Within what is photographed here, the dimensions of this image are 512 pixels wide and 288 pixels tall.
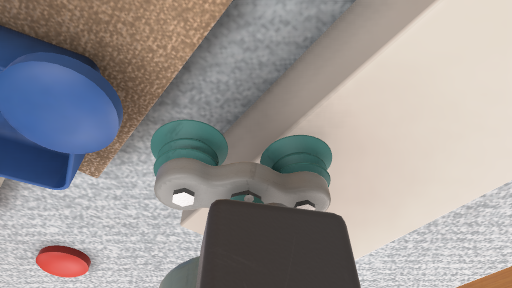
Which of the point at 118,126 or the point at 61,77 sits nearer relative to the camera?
the point at 61,77

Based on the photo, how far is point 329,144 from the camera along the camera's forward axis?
7.83 inches

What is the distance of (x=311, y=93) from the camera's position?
0.627 feet

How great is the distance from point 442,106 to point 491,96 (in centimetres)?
2.4

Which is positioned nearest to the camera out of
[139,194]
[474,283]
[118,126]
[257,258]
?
[257,258]

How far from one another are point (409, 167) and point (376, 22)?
9.1 cm

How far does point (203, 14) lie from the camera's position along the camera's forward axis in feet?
0.590

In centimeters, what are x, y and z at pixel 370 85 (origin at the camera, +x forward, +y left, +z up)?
(17.2, -5.7, 2.9)

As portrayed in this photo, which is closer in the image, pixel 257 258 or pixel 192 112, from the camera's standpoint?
pixel 257 258

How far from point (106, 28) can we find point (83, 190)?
186mm

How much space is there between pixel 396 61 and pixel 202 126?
96 millimetres

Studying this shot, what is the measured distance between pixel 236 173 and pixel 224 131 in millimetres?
144

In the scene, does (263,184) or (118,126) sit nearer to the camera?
(263,184)

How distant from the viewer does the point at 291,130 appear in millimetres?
192

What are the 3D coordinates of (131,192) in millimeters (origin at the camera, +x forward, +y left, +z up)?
(320, 115, -45)

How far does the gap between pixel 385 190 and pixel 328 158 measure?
92mm

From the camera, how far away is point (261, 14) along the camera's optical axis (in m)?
0.208

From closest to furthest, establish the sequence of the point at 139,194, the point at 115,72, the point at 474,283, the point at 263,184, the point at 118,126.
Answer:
the point at 263,184 → the point at 118,126 → the point at 115,72 → the point at 139,194 → the point at 474,283

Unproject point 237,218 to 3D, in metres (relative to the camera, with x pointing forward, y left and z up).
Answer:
(0.073, 0.004, -0.016)

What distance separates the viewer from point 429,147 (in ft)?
0.659

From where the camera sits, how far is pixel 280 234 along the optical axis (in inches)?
2.84

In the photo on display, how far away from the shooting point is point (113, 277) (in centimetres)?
43.0

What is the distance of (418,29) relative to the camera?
0.153m
